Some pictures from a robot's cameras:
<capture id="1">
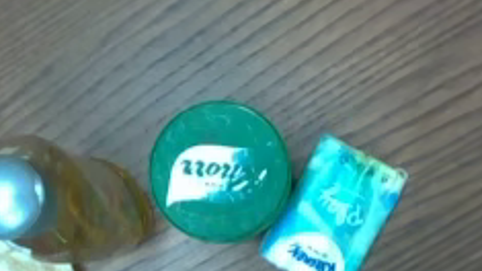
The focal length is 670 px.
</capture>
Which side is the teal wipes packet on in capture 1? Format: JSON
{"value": "right"}

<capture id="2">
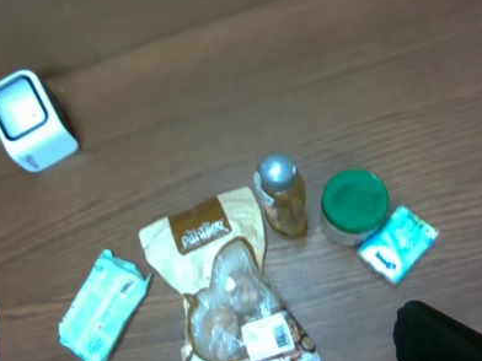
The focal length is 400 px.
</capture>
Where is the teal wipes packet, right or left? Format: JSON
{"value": "left"}

